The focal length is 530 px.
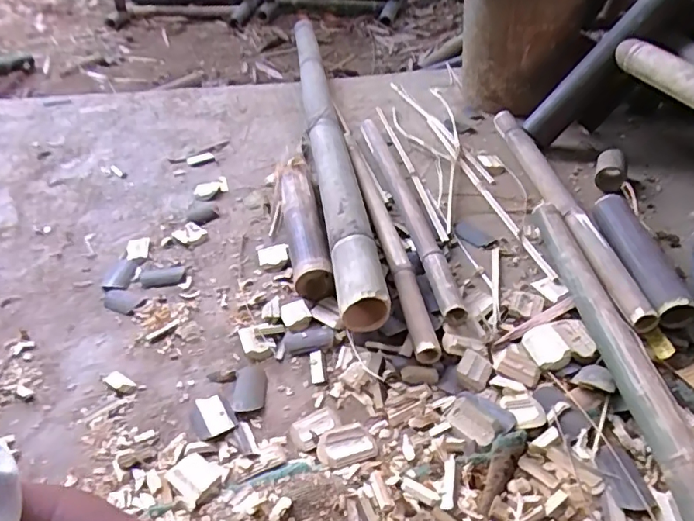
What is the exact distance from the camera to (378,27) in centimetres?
227.6

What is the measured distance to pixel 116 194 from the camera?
42.39 inches

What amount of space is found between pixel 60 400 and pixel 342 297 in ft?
1.260

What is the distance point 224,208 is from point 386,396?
1.696ft

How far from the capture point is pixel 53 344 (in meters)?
0.754

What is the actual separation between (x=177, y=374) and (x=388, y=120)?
0.797 m

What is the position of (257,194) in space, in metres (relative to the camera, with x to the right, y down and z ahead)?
(-0.174, -0.129, 1.029)

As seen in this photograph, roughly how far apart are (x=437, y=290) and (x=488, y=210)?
0.273 meters

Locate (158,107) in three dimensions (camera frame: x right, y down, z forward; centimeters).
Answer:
(-47.0, -38.2, 132.4)

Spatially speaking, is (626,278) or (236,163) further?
(236,163)

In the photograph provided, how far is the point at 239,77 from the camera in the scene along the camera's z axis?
76.24 inches

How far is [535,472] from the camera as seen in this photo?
56.9 centimetres

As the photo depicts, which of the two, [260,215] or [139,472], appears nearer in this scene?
[139,472]

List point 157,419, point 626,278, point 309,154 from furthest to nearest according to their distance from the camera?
point 309,154, point 626,278, point 157,419

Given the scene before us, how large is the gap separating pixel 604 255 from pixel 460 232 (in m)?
0.227

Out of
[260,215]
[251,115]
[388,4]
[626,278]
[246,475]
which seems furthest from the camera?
[388,4]

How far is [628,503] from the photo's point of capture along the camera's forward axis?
53.7 centimetres

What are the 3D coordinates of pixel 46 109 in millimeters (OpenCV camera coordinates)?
(-767, -386, 1356)

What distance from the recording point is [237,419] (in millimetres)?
645

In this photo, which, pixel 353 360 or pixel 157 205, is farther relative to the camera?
pixel 157 205

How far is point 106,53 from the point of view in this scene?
6.761ft

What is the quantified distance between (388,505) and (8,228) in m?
0.831

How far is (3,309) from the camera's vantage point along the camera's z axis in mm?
811
